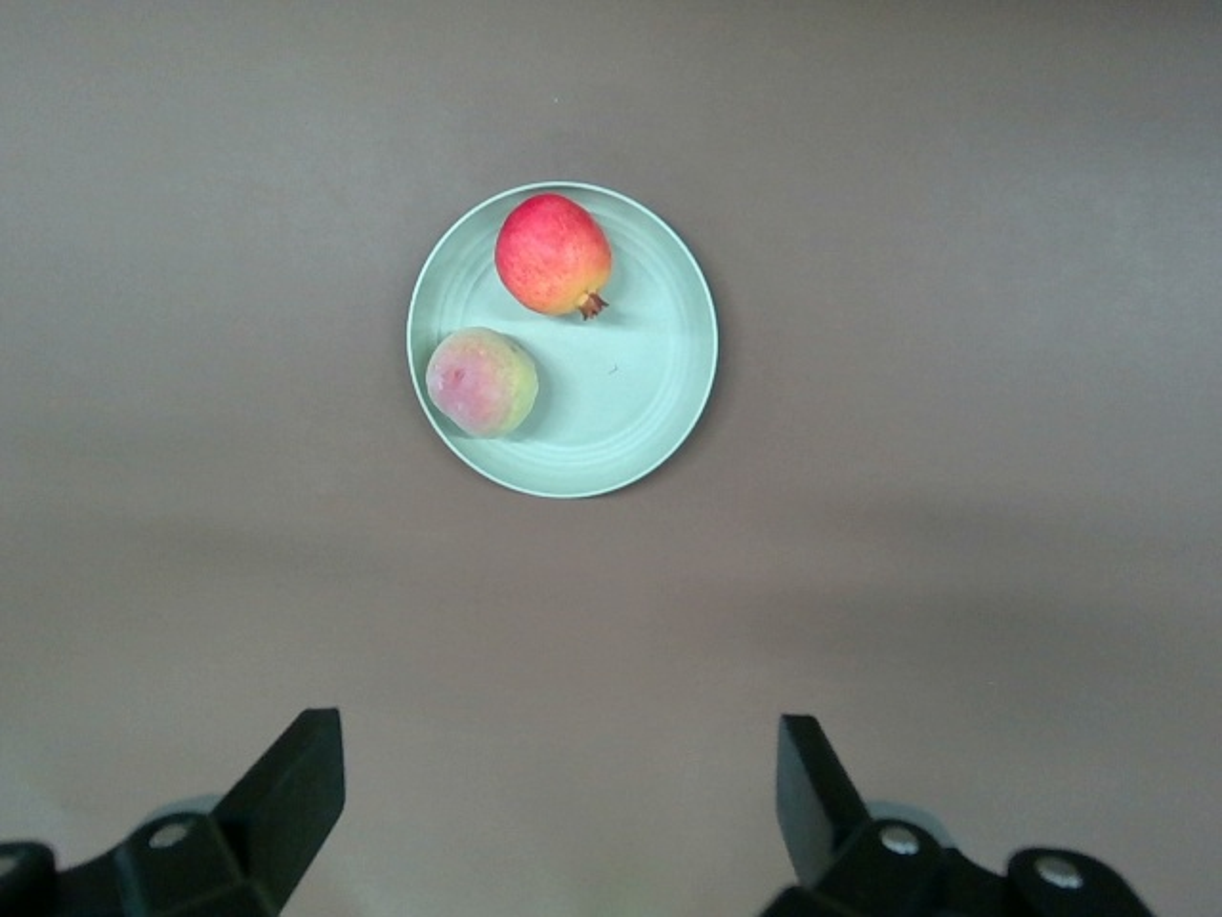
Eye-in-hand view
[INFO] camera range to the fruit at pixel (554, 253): 473mm.
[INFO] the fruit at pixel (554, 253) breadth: 76mm.
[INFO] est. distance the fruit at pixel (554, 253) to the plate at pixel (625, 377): 118mm.
